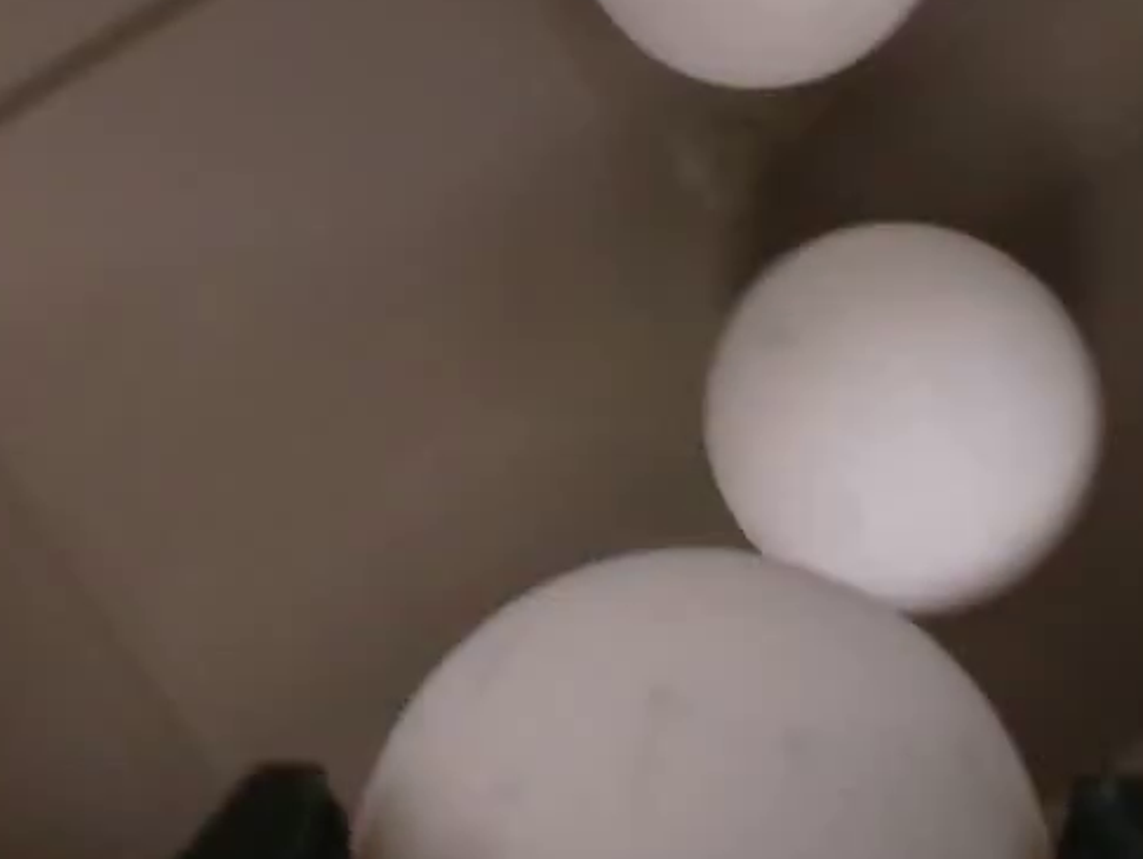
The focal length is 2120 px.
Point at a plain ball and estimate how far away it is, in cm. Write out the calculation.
Position in the image: (904, 375)
Opposite edges: (722, 336), (1090, 486)
Apparent size = √((1090 − 722)² + (486 − 336)²) = 397 px
Real size ≈ 4.3 cm
Depth = focal length × real size ÷ apparent size = 2120 × 4.3 ÷ 397 = 23.0 cm
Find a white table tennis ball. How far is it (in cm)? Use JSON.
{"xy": [697, 822], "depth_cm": 10.7}
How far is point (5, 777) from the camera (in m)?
0.238
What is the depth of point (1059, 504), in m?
0.227
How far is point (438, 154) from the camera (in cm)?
25.0
